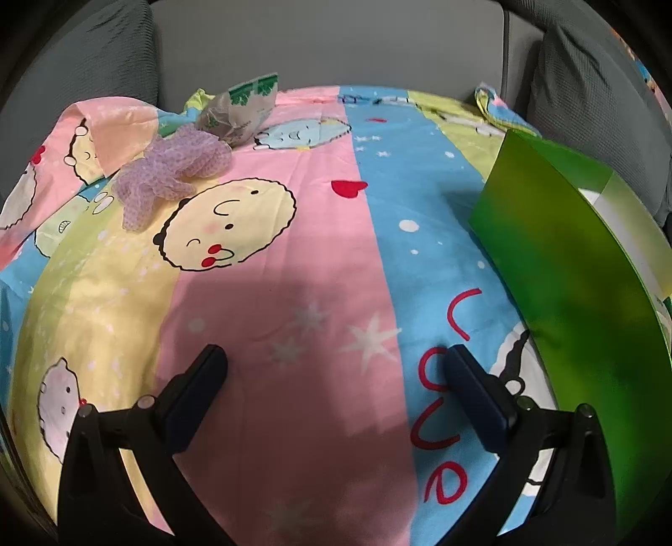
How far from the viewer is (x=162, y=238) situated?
155 mm

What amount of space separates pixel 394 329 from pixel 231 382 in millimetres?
78

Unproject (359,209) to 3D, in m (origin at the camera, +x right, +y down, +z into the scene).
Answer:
(0.015, -0.043, 0.168)

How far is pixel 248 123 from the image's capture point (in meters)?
0.207

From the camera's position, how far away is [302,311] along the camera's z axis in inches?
4.80

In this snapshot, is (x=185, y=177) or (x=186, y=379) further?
(x=185, y=177)

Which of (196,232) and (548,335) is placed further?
(196,232)

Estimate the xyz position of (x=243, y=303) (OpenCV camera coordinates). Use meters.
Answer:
(-0.048, 0.015, 0.125)

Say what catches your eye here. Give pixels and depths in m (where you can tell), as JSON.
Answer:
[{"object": "packet", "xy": [240, 114], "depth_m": 0.192}, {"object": "sheet", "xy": [336, 235], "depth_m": 0.153}, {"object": "green box", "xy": [563, 252]}, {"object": "grey cushion", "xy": [597, 97]}, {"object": "pouf", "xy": [172, 177], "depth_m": 0.154}]

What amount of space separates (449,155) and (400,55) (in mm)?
308

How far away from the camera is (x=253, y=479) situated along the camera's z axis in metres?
0.074

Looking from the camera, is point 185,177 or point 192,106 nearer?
point 185,177

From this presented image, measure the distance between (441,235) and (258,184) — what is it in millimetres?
141

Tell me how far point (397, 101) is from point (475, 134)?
0.466ft

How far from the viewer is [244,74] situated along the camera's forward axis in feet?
1.171

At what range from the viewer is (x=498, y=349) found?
10.8cm

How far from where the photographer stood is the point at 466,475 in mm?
73

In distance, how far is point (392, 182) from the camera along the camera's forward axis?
190 millimetres
